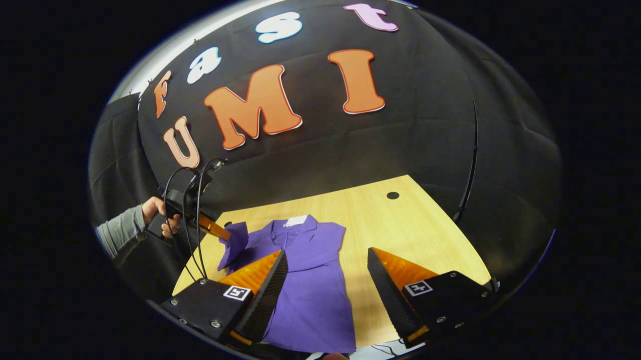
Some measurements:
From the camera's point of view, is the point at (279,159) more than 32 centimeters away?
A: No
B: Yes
B

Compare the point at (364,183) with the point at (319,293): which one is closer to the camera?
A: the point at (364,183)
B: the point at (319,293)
B

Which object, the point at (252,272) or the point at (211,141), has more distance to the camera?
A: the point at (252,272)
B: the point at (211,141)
B

